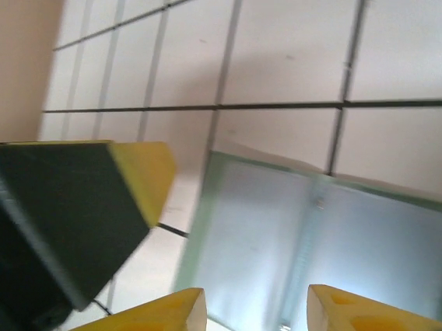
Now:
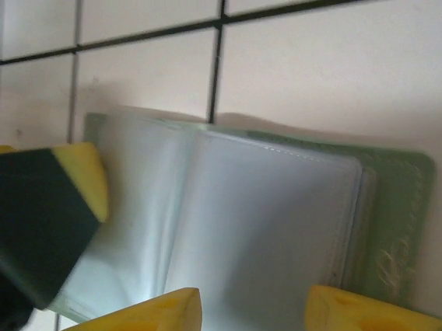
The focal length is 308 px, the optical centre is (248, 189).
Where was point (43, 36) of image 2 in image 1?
[188, 94]
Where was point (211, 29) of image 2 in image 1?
[333, 109]
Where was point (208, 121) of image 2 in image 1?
[326, 173]
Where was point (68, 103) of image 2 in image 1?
[204, 145]
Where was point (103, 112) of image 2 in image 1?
[235, 155]
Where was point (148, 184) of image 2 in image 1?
[271, 213]
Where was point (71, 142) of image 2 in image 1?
[204, 174]
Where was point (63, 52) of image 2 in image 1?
[204, 108]
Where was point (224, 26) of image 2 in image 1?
[345, 108]
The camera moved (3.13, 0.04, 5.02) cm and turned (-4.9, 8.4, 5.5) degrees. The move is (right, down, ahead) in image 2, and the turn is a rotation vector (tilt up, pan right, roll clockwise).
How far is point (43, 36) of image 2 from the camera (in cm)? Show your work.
In image 1: (188, 94)
Lens distortion: small
With the camera's turn undone = (188, 94) rotated by (4.9, -8.4, -5.5) degrees = (126, 68)
Disparity in x = 126 − 43 = 83 px
Pixels from centre = 126 − 248 = -122 px
Depth = (focal length × move right − pixels from centre × move ahead) ÷ disparity = (308 × 3.13 − (-122) × 5.02) ÷ 83 = (964.04 − (-612.44)) ÷ 83 = 1576.48 ÷ 83 = 19.0 cm
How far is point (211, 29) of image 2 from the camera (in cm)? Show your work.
In image 1: (333, 109)
Lens distortion: small
With the camera's turn undone = (333, 109) rotated by (4.9, -8.4, -5.5) degrees = (278, 77)
Disparity in x = 278 − 211 = 67 px
Pixels from centre = 278 − 248 = 30 px
Depth = (focal length × move right − pixels from centre × move ahead) ÷ disparity = (308 × 3.13 − 30 × 5.02) ÷ 67 = (964.04 − 150.6) ÷ 67 = 813.44 ÷ 67 = 12.1 cm
